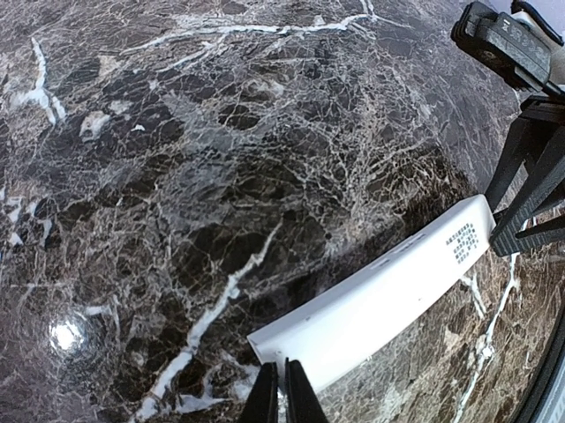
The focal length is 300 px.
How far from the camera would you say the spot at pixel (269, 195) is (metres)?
0.136
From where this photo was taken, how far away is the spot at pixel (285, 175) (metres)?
0.141
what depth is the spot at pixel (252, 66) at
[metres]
0.151
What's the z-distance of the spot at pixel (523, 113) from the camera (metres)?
0.146
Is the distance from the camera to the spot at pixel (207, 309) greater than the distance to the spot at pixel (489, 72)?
no
